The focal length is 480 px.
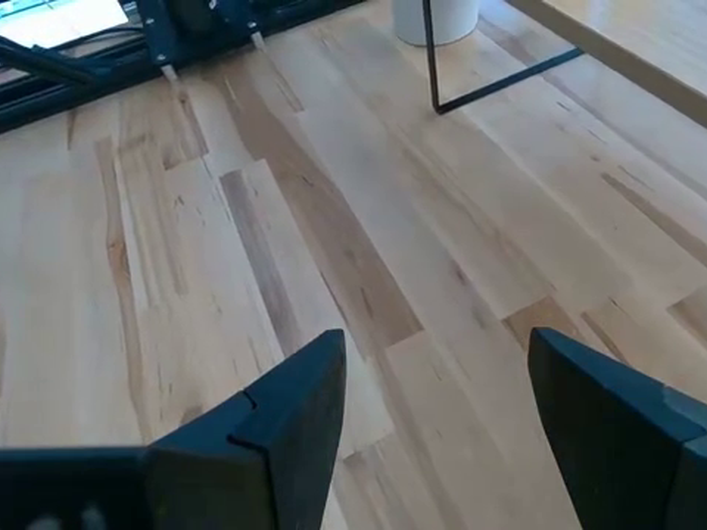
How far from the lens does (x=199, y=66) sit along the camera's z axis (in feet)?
1.87

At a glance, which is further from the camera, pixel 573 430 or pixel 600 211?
pixel 600 211

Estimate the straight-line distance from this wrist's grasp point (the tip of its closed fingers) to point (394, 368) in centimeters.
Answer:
18.6

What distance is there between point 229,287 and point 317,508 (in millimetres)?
288

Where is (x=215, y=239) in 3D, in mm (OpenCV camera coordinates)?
(-109, -20, 392)

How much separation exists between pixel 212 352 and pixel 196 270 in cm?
7.8

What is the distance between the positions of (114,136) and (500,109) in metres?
0.39

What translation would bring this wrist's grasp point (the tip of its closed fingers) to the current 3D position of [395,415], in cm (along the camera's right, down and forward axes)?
(0.4, 6.7, 16.4)

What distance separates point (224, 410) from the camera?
2.75 inches

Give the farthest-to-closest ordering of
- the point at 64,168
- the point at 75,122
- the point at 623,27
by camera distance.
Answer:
1. the point at 75,122
2. the point at 64,168
3. the point at 623,27

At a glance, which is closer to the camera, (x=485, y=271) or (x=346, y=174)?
(x=485, y=271)

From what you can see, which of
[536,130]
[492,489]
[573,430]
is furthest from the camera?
[536,130]

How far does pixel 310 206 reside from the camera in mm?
392

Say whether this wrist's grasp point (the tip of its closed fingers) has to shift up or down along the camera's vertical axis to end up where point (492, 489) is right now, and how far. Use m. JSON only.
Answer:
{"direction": "down", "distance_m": 0.097}

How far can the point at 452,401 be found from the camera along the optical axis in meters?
0.27

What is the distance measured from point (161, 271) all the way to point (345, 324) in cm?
16.1

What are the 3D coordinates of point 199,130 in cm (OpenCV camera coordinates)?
(-15.2, -13.4, 49.1)

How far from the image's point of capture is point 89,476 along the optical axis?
0.04 meters

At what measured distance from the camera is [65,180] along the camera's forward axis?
1.584 ft

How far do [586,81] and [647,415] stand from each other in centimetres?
43.6

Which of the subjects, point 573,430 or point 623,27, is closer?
point 573,430

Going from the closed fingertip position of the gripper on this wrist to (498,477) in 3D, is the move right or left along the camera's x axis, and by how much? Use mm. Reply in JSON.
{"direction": "right", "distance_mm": 55}

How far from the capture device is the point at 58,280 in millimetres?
398

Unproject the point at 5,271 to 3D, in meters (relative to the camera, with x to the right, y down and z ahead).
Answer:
(-0.285, 0.006, 0.418)

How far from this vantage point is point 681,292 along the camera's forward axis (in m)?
0.28

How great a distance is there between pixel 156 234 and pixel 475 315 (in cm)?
26.9

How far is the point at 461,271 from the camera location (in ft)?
1.05
